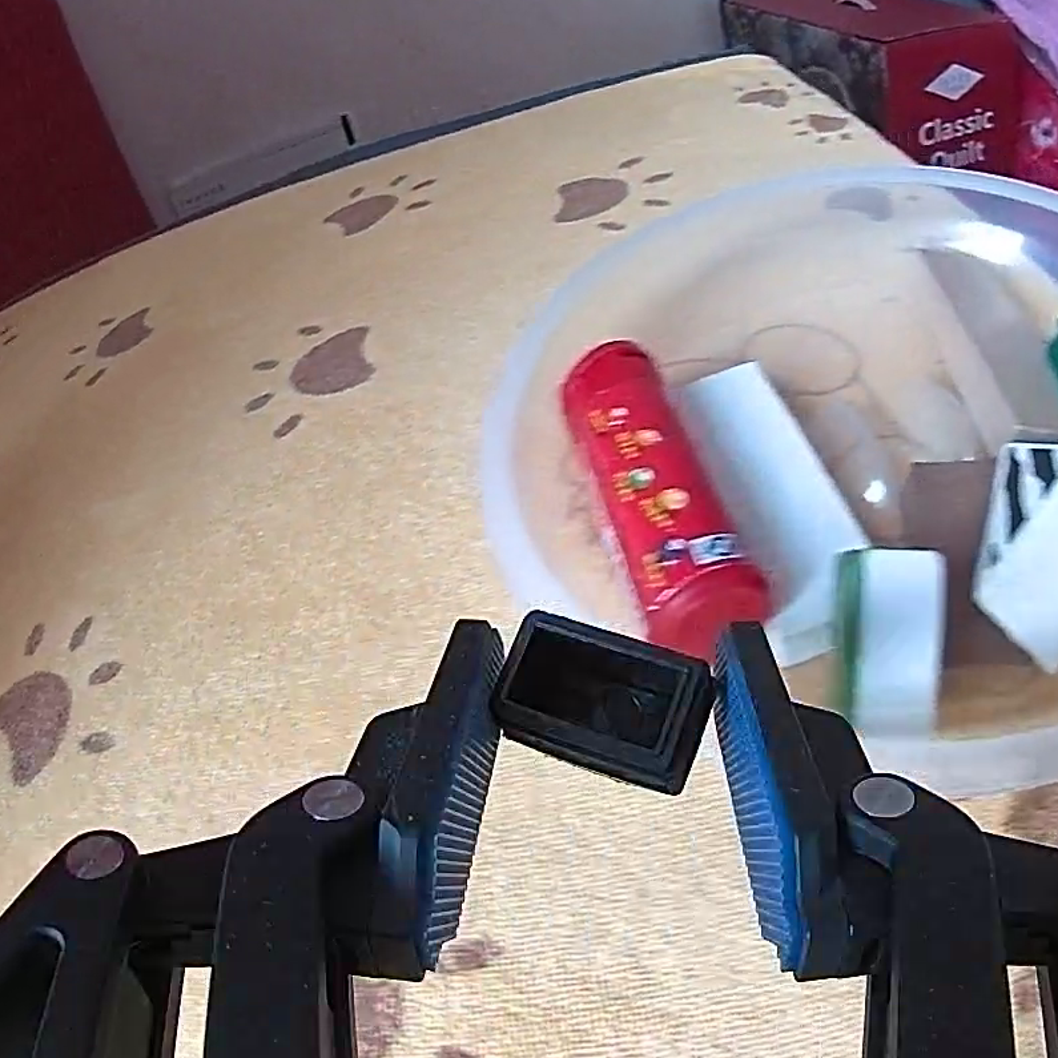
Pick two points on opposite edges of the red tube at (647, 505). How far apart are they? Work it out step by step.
Actual size ≈ 2.5 cm
Edge pixels: (609, 526), (704, 476)
Size in pixels = √((704 − 609)² + (526 − 476)²) = 107 px
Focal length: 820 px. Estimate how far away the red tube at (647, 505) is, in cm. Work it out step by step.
Distance from the camera = focal length × actual size / size in pixels = 820 × 2.5 / 107 = 19.2 cm
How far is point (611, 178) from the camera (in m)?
0.389
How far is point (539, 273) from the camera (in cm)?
33.5
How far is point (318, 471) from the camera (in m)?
0.271
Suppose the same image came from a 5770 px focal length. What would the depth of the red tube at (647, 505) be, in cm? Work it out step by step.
Distance from the camera = focal length × actual size / size in pixels = 5770 × 2.5 / 107 = 134.8 cm
